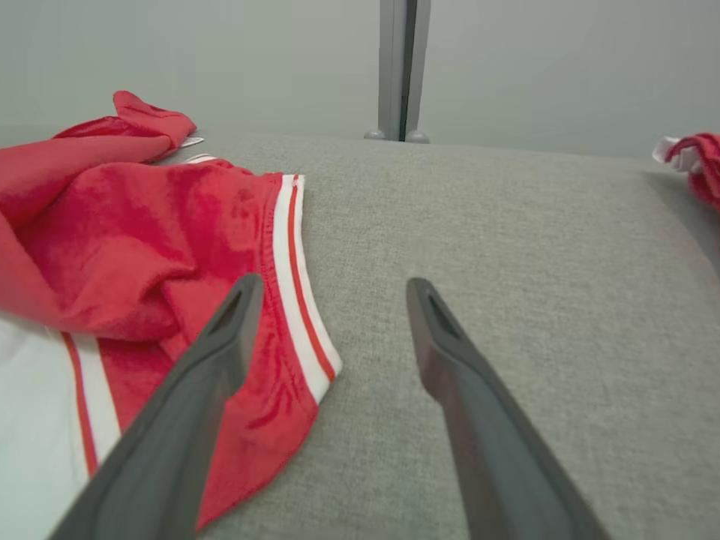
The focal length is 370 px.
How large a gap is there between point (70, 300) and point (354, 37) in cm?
51.2

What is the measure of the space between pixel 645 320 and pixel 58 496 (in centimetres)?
24.2

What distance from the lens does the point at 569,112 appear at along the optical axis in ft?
1.683

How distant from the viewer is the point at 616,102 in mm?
492

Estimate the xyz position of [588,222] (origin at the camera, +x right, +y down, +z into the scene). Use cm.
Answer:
(13.6, -2.9, 22.2)

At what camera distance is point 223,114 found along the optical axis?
0.614m

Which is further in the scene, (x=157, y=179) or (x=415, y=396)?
(x=157, y=179)

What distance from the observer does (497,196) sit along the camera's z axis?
0.800 ft

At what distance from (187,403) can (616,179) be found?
31.2 centimetres

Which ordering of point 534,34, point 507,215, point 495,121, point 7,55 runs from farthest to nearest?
1. point 7,55
2. point 495,121
3. point 534,34
4. point 507,215

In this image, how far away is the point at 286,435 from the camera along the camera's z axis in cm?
11.8

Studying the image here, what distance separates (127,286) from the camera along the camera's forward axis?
0.432ft

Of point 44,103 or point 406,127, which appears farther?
point 44,103

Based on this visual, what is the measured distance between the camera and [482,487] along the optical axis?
6.2cm

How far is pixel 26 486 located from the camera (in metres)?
0.114

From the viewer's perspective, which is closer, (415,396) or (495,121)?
(415,396)

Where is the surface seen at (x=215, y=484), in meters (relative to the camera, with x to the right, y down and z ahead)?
(-0.046, 0.069, 0.113)

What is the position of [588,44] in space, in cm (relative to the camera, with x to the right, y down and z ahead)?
(28.6, -28.3, 45.6)

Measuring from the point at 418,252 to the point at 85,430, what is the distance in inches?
6.45

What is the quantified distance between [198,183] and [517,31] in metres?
0.475

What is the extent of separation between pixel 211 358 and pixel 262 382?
0.065 metres

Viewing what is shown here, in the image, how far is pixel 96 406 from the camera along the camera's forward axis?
0.126 m

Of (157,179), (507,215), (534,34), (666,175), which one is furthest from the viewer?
(534,34)
